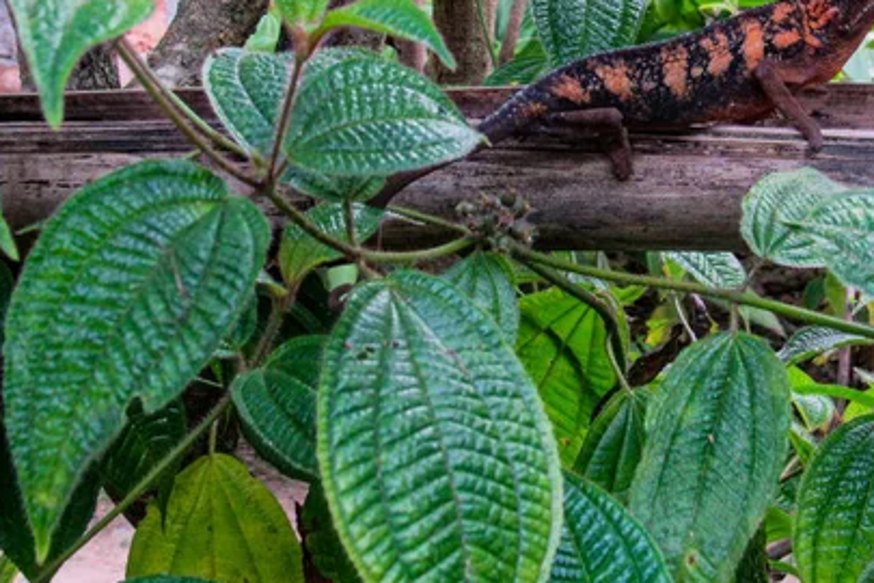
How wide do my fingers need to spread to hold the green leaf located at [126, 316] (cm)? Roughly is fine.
Best guess: 9 centimeters.

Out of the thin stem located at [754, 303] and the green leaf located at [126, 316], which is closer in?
Closer: the green leaf

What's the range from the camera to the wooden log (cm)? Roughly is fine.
It's 106 centimeters away.

